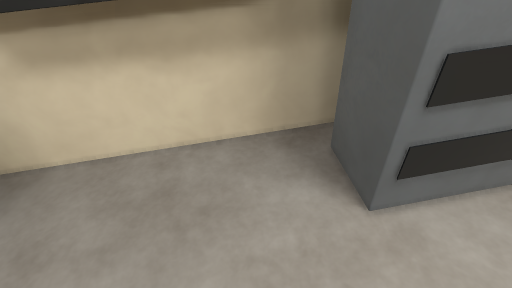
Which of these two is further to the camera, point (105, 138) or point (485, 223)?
point (105, 138)

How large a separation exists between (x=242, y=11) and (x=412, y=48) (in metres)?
0.901

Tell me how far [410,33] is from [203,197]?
4.167 ft

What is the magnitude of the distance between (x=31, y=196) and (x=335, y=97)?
6.931 feet

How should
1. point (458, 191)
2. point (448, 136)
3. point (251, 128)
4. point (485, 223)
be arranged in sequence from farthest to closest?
point (251, 128) → point (458, 191) → point (485, 223) → point (448, 136)

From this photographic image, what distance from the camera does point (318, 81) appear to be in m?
1.777

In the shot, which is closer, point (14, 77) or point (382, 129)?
point (382, 129)

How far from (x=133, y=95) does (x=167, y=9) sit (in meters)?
0.565

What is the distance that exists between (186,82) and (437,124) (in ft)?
4.374

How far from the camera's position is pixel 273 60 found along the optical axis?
64.17 inches

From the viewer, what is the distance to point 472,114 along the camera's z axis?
1052mm

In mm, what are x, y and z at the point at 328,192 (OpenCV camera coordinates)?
(419, 280, 1512)

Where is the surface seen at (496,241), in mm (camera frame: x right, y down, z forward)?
(1127, 457, 1226)

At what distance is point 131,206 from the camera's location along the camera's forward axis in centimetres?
153.7

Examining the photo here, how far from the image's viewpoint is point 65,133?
1715mm

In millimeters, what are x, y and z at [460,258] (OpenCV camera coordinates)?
(921, 516, 1179)

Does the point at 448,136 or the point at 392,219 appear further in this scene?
the point at 392,219

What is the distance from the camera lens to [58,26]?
132.9 centimetres

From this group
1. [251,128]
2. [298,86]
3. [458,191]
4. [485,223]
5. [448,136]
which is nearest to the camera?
[448,136]

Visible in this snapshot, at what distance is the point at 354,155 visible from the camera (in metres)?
1.455

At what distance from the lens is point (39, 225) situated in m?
1.481

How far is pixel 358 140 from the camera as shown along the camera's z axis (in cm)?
137.9

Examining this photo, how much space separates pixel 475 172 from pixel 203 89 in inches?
61.70
